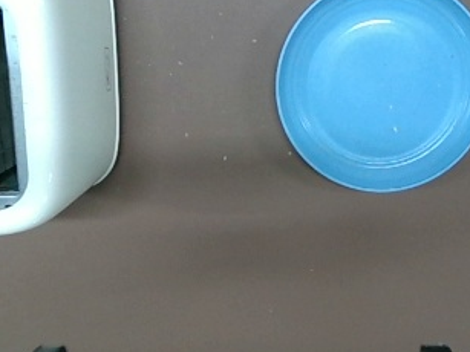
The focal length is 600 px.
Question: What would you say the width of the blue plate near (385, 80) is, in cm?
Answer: 20.0

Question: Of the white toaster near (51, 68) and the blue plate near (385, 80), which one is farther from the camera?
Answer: blue plate

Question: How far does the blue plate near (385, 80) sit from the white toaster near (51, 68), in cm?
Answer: 29.4

